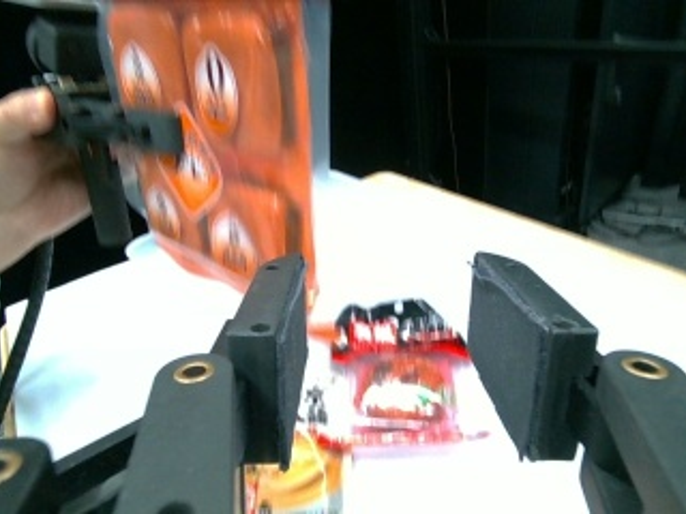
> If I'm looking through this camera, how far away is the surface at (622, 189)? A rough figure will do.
1927 millimeters.
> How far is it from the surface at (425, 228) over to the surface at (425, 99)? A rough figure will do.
1110 millimeters.
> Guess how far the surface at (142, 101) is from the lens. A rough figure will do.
261 millimeters.
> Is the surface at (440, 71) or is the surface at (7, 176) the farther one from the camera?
The surface at (440, 71).
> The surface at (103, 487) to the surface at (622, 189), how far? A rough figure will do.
2243 millimeters.
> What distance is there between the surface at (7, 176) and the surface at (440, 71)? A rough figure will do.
1460 millimeters.
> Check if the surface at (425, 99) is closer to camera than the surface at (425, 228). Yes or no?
No.
